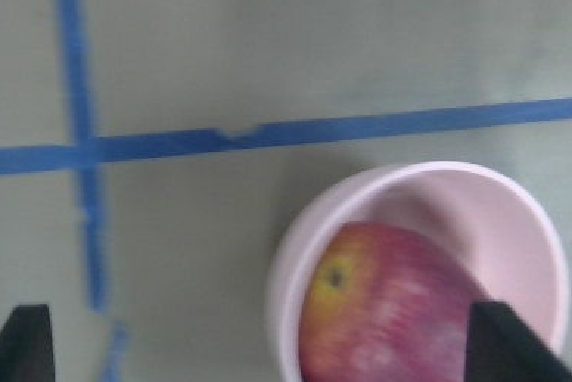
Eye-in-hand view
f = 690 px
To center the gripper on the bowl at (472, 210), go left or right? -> right
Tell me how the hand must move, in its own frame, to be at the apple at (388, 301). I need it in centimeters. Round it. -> 5cm to the right, 3cm down and 8cm forward
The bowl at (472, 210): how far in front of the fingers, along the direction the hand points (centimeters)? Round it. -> 13cm
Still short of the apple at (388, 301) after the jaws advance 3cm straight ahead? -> yes
